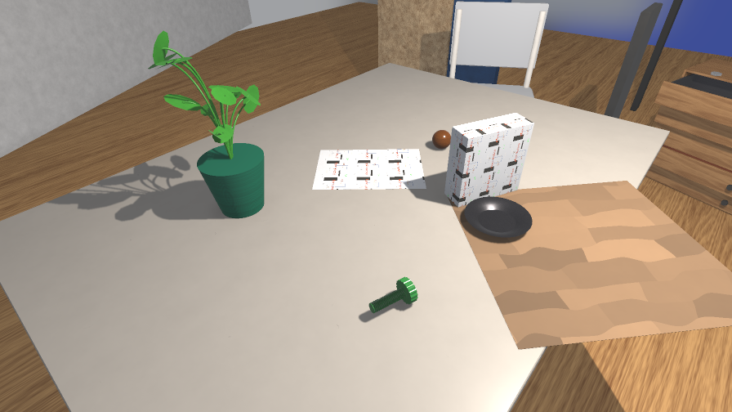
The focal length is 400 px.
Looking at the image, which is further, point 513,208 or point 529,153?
point 529,153

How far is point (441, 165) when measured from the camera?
3.690 feet

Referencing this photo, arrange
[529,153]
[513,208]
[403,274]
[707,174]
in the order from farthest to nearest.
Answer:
[707,174], [529,153], [513,208], [403,274]

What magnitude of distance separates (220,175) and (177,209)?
8.39 inches

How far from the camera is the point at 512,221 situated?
3.005 ft

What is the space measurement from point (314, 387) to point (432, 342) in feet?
0.676

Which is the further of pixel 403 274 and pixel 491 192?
pixel 491 192

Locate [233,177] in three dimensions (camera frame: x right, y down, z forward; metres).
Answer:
(-0.286, -0.061, 0.862)

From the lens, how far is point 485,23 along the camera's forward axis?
1933 millimetres

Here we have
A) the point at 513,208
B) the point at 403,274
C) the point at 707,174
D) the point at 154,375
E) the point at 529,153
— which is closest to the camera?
the point at 154,375

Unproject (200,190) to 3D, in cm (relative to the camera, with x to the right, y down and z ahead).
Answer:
(-43.5, -4.0, 104.9)

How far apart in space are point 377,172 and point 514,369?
618 mm

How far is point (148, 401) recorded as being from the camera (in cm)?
60.2

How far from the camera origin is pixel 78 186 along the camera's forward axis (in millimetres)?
2243

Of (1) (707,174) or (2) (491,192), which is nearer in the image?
(2) (491,192)

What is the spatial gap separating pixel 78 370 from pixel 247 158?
497mm

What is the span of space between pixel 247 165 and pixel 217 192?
0.304 feet

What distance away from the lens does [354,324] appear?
0.704m

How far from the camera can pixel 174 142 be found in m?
2.643

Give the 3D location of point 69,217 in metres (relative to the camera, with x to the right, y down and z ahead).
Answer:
(-0.722, 0.027, 0.971)

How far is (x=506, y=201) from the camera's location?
3.135 feet

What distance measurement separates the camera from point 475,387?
2.000 feet

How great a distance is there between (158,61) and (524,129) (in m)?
0.770
